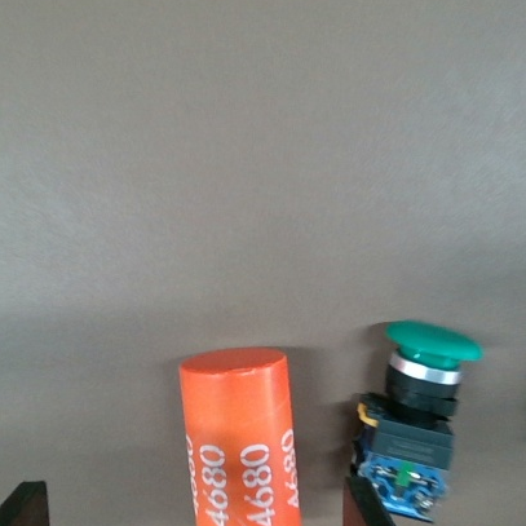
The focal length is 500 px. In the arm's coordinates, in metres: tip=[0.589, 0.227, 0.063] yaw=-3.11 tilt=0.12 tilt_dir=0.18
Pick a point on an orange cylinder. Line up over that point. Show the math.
Orange cylinder: pixel (235, 389)
Spot straight below the gripper: (214, 449)
Error right in the image ≈ 0.009 m
Error up in the image ≈ 0.025 m
Image right, in the arm's axes = (cos(yaw), sin(yaw)) = (cos(-3.11), sin(-3.11)) = (-1.000, -0.032)
Image up, in the arm's axes = (-sin(yaw), cos(yaw)) = (0.032, -1.000)
Move = error right × image right + error up × image up = 0.009 × (-1.000, -0.032) + 0.025 × (0.032, -1.000) = (-0.008, -0.025) m
New position = tip + move = (0.589, 0.227) + (-0.008, -0.025) = (0.581, 0.202) m
Length of the move = √((-0.008)² + (-0.025)²) = 0.026 m
Already lined up (within 0.02 m)? 0.026 ≥ 0.02, so no
